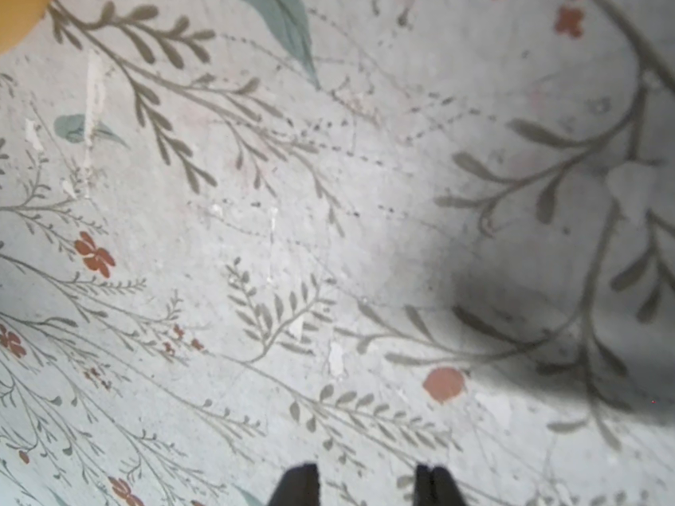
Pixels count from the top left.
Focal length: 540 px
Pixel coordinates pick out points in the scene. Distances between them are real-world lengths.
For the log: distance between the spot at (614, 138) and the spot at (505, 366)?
Approximately 4.7 cm.
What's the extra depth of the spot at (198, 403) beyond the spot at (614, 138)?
Approximately 9.8 cm.
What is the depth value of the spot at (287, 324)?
Approximately 12.9 cm.
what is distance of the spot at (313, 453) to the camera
Approximately 15.2 cm.
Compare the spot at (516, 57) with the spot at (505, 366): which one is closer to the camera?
The spot at (516, 57).
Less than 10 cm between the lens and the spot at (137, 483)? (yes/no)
No.
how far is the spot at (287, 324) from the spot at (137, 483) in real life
Approximately 13.5 cm.
